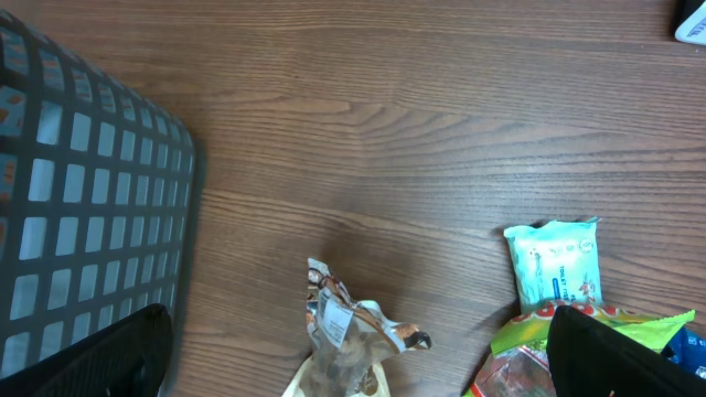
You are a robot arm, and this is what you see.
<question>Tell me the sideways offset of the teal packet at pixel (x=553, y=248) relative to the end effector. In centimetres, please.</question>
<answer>18.1 centimetres right</answer>
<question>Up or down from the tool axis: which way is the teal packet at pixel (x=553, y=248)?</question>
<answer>down</answer>
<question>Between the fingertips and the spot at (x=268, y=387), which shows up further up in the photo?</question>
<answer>the fingertips</answer>
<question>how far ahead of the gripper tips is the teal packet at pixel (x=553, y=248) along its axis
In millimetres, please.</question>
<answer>202 millimetres</answer>
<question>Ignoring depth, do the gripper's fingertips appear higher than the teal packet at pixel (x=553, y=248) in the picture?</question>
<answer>no</answer>
